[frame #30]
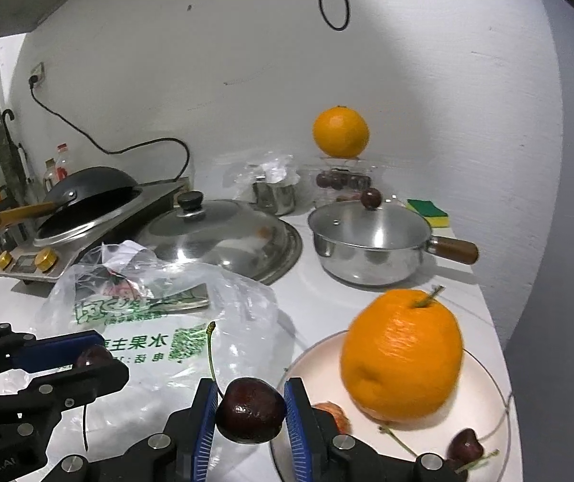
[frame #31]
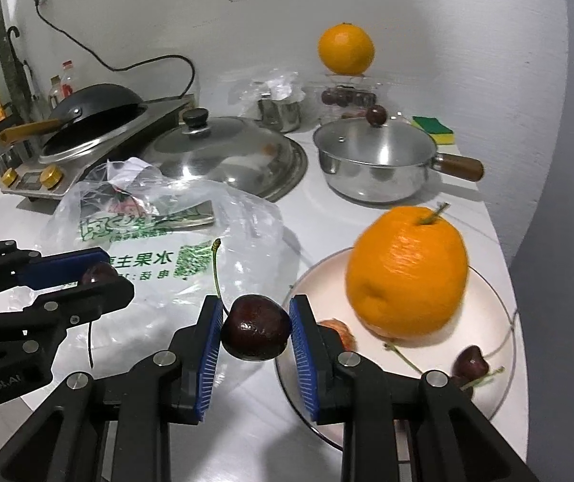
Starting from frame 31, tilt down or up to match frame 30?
up

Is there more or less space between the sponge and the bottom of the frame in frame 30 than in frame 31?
less

